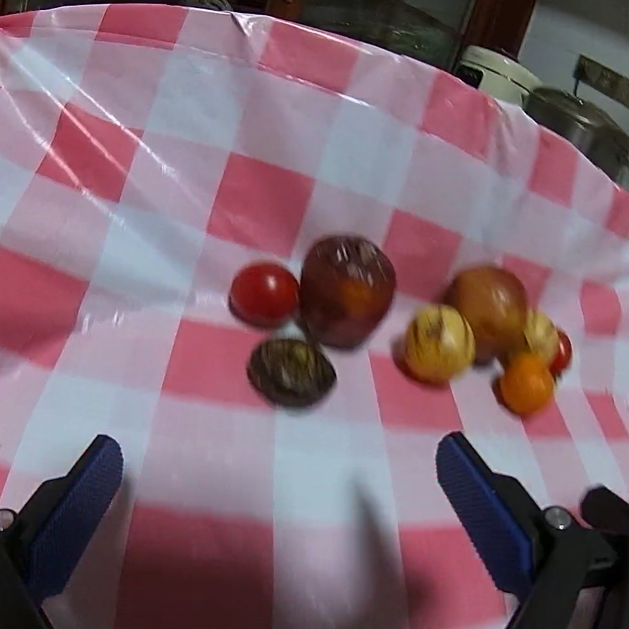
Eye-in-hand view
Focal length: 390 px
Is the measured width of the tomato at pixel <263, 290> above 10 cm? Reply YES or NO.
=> NO
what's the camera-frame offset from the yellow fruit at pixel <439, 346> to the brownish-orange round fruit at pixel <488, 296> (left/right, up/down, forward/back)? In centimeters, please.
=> right by 4 cm / up by 3 cm / forward by 2 cm
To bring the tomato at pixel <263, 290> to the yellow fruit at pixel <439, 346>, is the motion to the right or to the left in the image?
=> right
